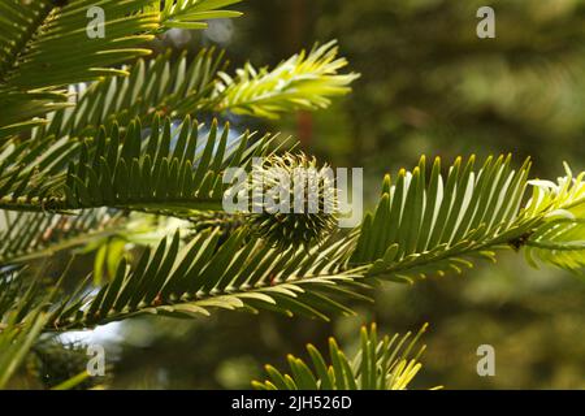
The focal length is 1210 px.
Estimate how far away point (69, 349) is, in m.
0.975
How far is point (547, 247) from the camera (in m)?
0.875
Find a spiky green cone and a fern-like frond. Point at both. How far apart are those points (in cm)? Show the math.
Spiky green cone: at (297, 196), depth ≈ 86.9 cm
Fern-like frond: at (217, 282), depth ≈ 86.1 cm
Gap across the image ≈ 8.3 cm
Depth gap = 86.9 - 86.1 = 0.8 cm
Total distance = sqrt(gap across the image^2 + depth gap^2) = sqrt(8.3^2 + 0.8^2) = 8.3 cm
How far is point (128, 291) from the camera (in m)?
0.835
